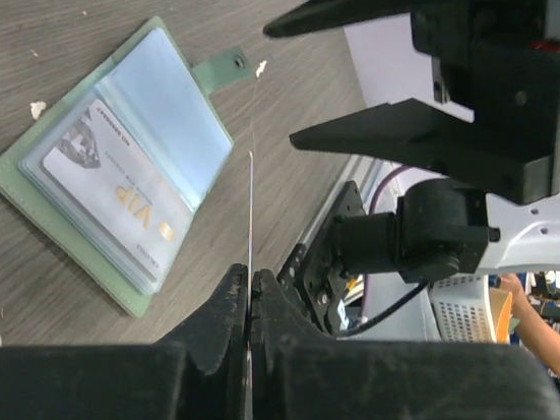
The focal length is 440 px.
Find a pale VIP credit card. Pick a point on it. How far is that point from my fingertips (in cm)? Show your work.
Where the fingertips would meet: at (247, 277), depth ≈ 14.9 cm
Pale VIP credit card: at (98, 163), depth ≈ 21.7 cm
Forward = object depth − fingertip depth = 21.7 − 14.9 = 6.8 cm
Right of the fingertips ≈ -7.5 cm
Down from the fingertips ≈ -4.8 cm
Distance = √(forward² + right² + down²) = √(6.8² + (-7.5)² + (-4.8)²) = 11.2 cm
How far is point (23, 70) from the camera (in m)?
0.202
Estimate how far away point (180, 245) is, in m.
0.277
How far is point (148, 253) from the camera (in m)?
0.236
